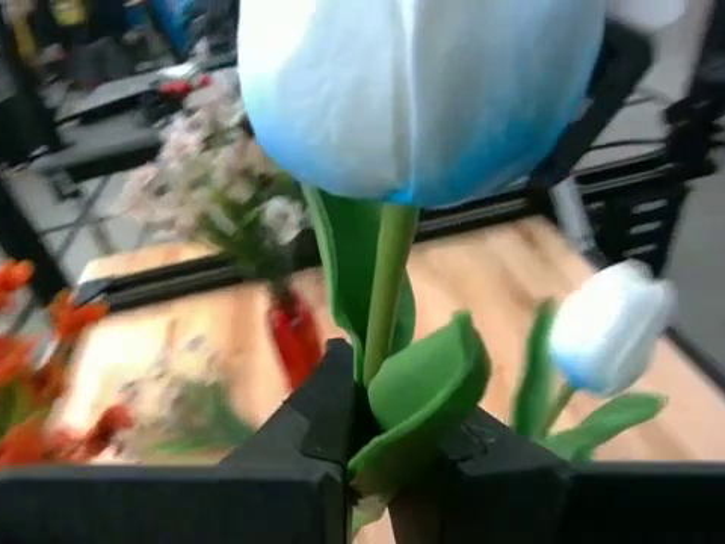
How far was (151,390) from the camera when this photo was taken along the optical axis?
1.894ft

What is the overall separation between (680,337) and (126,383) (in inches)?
25.38

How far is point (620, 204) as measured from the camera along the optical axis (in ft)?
2.556

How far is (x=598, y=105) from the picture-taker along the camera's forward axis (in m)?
0.177

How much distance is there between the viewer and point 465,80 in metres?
0.063

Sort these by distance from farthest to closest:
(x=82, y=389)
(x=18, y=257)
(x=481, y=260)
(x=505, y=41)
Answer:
(x=18, y=257), (x=481, y=260), (x=82, y=389), (x=505, y=41)

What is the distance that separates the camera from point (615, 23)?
16.7 cm

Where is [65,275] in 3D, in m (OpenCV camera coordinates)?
(-0.947, 0.012, 1.474)

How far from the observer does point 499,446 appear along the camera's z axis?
0.208 ft

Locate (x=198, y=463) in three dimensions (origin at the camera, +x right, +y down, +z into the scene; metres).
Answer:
(-0.171, 0.198, 0.491)

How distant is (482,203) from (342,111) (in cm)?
75.4

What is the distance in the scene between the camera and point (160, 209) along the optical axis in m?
0.370

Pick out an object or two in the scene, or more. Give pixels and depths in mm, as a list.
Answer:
- folded leaf (429, 390): 70 mm
- white tulip (422, 91): 63 mm

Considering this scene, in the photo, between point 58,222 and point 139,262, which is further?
point 58,222

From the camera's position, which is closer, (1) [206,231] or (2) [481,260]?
(1) [206,231]

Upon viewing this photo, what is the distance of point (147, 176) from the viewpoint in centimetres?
38.3

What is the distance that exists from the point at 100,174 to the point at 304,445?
1.033 metres

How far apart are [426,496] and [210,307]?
0.672m
